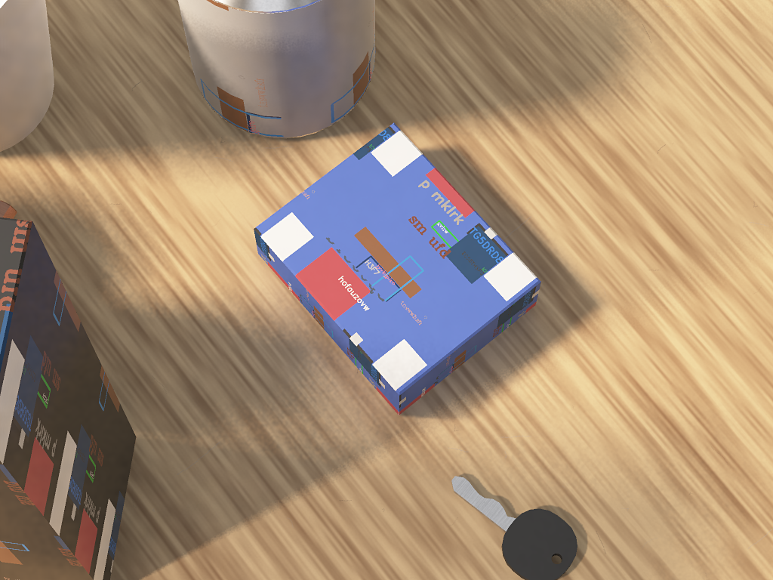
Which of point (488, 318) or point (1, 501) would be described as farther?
point (488, 318)

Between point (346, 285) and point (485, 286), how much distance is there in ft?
0.17

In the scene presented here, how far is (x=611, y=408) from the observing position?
2.206 ft

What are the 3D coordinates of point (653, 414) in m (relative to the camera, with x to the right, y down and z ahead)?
(0.101, 0.047, 0.672)

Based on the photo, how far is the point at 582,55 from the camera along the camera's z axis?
0.72m

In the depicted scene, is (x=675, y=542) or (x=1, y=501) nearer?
(x=1, y=501)

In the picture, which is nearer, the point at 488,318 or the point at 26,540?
the point at 26,540

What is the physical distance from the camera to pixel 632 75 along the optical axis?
2.367 feet

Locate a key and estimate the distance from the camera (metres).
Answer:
(526,535), 0.652 metres

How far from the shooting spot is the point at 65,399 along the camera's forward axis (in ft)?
1.76

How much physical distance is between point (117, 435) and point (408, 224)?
135mm

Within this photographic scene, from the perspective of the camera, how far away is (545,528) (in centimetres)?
65.3

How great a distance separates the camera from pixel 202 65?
2.220 feet

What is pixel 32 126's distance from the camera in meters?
0.71

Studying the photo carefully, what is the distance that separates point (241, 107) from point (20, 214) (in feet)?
0.32

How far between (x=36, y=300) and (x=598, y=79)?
311 mm

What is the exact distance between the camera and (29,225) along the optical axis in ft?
1.54

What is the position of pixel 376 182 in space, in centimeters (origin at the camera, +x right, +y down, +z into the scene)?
(-0.4, -4.1, 67.5)
